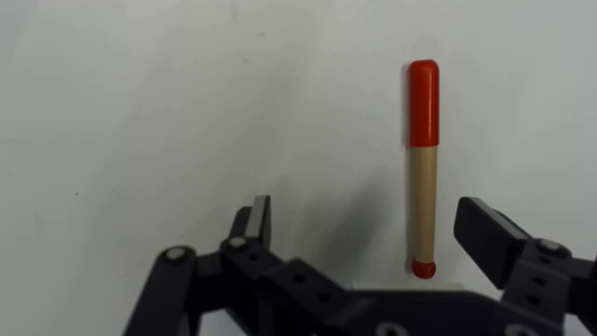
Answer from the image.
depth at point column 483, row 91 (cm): 20.9
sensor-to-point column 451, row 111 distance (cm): 20.8
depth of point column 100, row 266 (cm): 19.1
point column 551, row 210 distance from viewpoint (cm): 23.1
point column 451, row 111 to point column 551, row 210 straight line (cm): 10.3
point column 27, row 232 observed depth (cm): 18.1
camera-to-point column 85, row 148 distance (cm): 17.8
